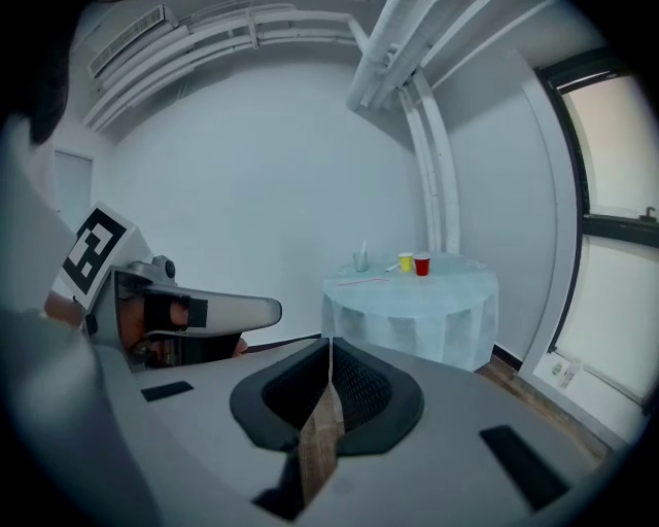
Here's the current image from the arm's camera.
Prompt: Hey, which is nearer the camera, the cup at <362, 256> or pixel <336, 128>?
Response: The cup at <362, 256>.

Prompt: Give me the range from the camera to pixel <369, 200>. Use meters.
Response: 1.164 m.

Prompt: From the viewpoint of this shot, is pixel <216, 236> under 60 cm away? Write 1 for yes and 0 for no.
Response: 0

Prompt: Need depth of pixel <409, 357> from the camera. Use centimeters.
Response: 6.9 cm.

